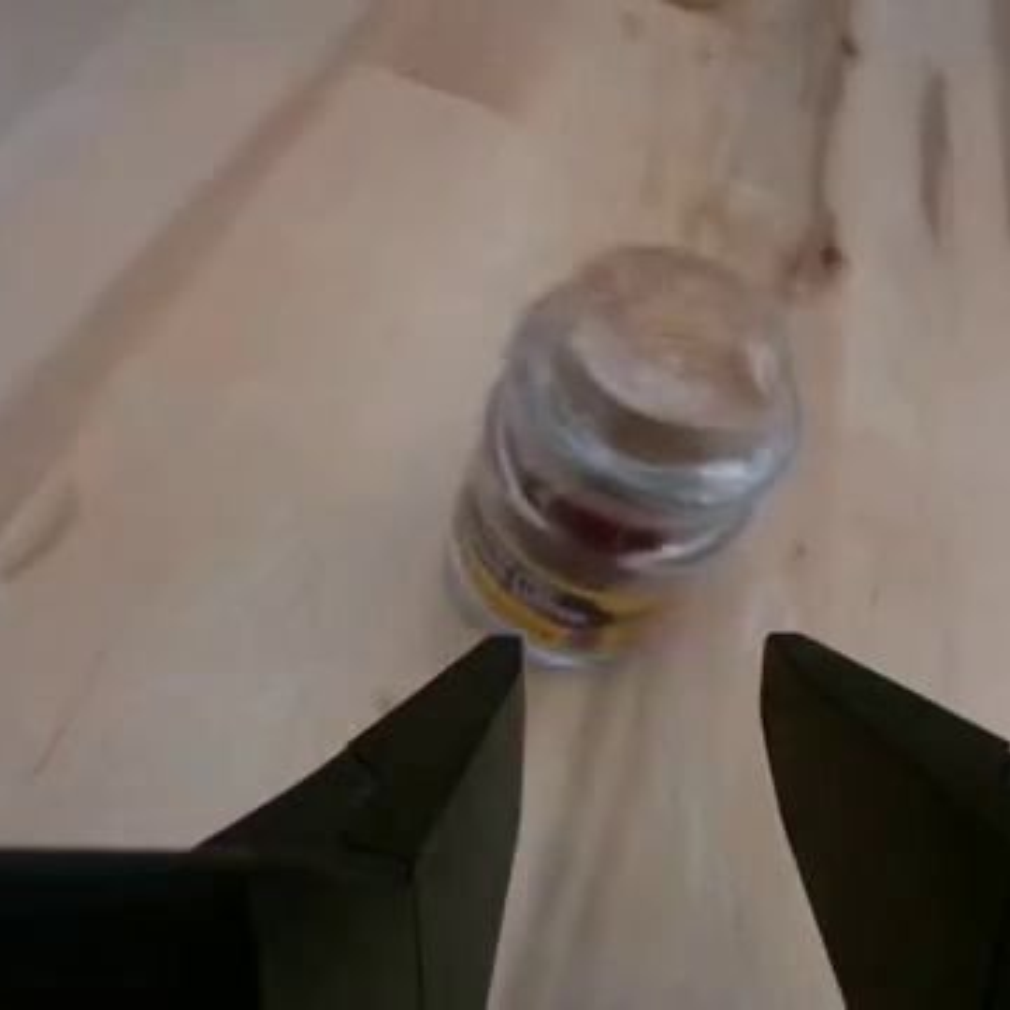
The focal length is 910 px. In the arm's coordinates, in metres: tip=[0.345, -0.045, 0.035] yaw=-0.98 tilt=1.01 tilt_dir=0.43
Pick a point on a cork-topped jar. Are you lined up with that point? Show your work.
Cork-topped jar: at (635, 444)
Where the gripper would land if lowered straight down: (545, 780)
Gap right in the picture ≈ -0.002 m
Gap up in the picture ≈ 0.023 m
Picture right, in the arm's axes = (cos(yaw), sin(yaw)) = (cos(-0.98), sin(-0.98)) = (0.557, -0.830)
Picture up, in the arm's axes = (-sin(yaw), cos(yaw)) = (0.830, 0.557)
Move = gap right × picture right + gap up × picture up = -0.002 × (0.557, -0.830) + 0.023 × (0.830, 0.557) = (0.018, 0.014) m
Target = tip + move = (0.345, -0.045) + (0.018, 0.014) = (0.363, -0.031) m
Length of the move = √(0.018² + 0.014²) = 0.023 m
Lined up (within 0.02 m)? 0.023 ≥ 0.02, so no
